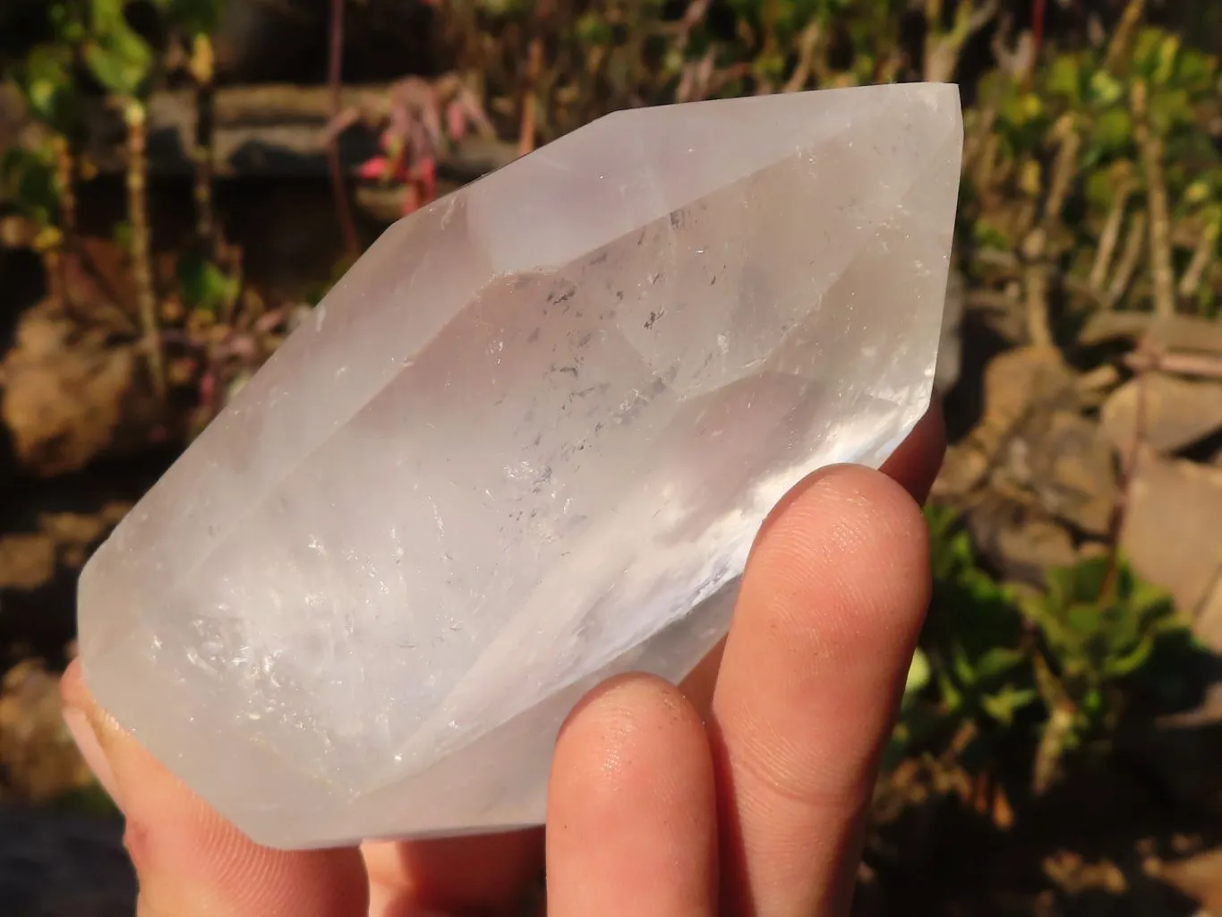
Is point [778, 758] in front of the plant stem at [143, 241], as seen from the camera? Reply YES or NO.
YES

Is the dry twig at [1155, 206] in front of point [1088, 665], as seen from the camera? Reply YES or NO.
NO

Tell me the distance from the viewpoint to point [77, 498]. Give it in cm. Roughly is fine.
70 centimeters

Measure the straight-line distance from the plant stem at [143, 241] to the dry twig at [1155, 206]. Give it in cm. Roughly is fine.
49 centimeters

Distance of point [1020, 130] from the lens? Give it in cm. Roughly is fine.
80 centimeters

